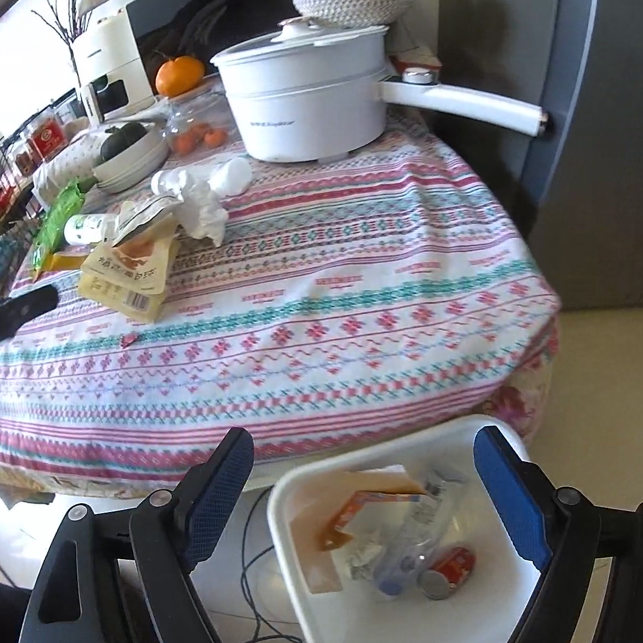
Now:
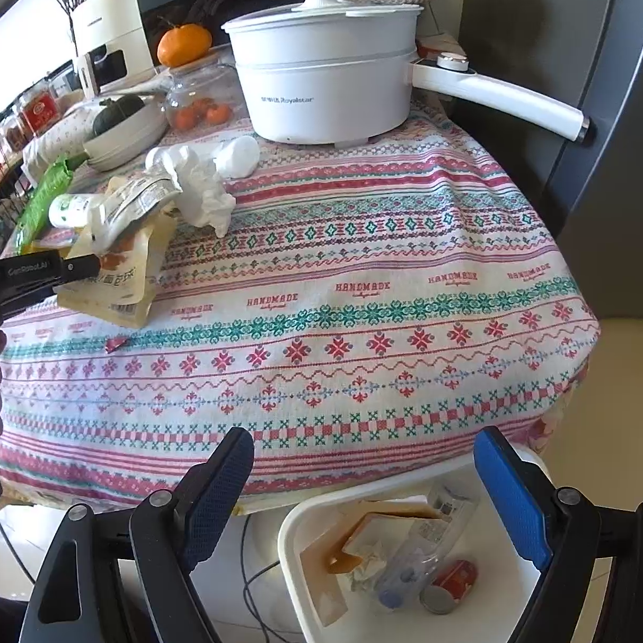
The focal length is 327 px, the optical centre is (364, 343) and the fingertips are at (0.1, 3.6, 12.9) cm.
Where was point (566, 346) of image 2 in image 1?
[522, 319]
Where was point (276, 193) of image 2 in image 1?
[267, 206]
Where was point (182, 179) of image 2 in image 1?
[184, 197]
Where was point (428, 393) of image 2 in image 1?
[392, 364]
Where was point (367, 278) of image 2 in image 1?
[342, 273]
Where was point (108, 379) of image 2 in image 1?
[123, 369]
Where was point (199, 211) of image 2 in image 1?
[196, 225]
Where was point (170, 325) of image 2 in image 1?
[177, 321]
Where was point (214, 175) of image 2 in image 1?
[210, 193]
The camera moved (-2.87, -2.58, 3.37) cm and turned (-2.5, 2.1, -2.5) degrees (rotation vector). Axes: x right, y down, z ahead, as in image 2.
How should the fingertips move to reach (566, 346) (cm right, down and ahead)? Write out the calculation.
Same point in image 1: (522, 319)
Lens distortion: too large to triangulate
Estimated depth ~ 19.6 cm
Right of the camera ~ 14.0 cm
Down from the camera ~ 0.2 cm
Offset = (right, down, depth) - fingertips = (14.0, 0.2, 19.6) - (0.1, 3.6, 12.9) = (13.9, -3.4, 6.7) cm
Would the fingertips close on that exact spot? no
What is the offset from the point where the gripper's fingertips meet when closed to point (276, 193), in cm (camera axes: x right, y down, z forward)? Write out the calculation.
Same point in image 1: (267, 206)
Lens distortion: too large to triangulate
Estimated depth ~ 29.7 cm
Right of the camera ~ -8.9 cm
Down from the camera ~ -15.2 cm
Offset = (right, down, depth) - fingertips = (-8.9, -15.2, 29.7) - (0.1, 3.6, 12.9) = (-9.0, -18.8, 16.8) cm
Would the fingertips close on that exact spot? no
